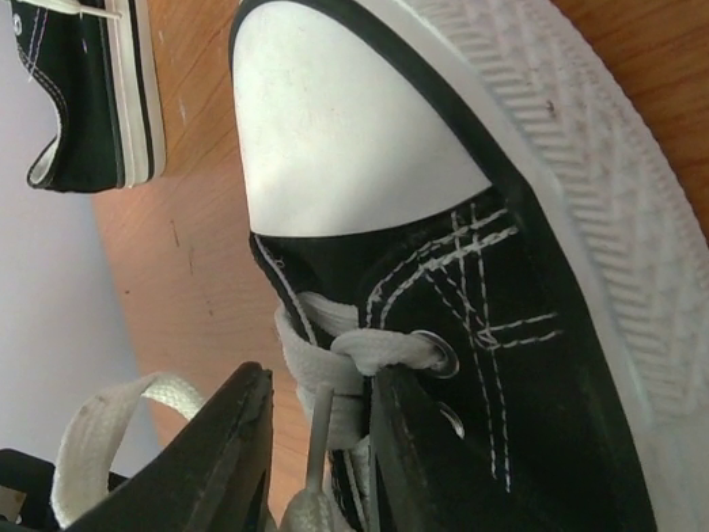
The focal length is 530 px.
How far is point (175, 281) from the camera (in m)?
0.363
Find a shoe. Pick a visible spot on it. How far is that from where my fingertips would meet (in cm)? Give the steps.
Where the fingertips would meet: at (327, 393), depth ≈ 9.5 cm
Shoe: at (478, 239), depth ≈ 7.4 cm
Forward = object depth − fingertip depth = 7.4 − 9.5 = -2.1 cm
Right of the fingertips ≈ 2.1 cm
Down from the fingertips ≈ -2.9 cm
Distance = √(forward² + right² + down²) = √((-2.1)² + 2.1² + (-2.9)²) = 4.2 cm
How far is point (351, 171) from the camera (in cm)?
8.8
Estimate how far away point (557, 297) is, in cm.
7.1
